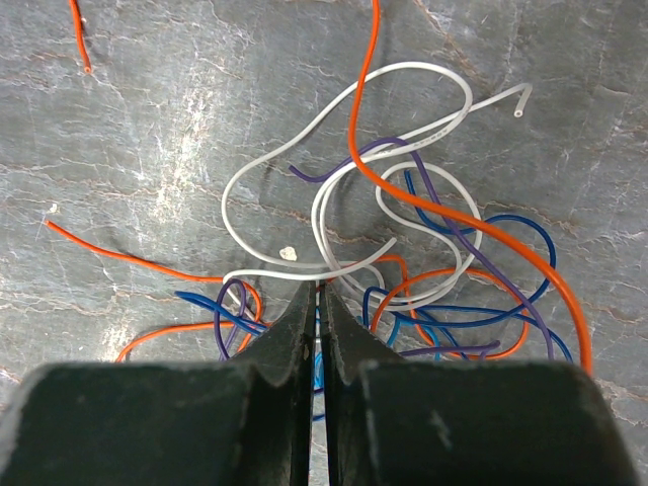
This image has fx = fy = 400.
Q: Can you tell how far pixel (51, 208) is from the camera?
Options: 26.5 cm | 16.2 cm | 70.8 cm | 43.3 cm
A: 16.2 cm
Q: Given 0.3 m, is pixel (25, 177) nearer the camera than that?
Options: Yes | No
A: Yes
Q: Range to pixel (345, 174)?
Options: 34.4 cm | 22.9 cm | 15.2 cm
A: 15.2 cm
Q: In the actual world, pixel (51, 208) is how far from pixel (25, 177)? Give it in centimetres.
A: 1.5 cm
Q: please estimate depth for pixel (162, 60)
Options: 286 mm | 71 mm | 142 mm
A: 142 mm
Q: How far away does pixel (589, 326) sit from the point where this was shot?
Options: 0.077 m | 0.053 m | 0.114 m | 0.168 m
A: 0.168 m
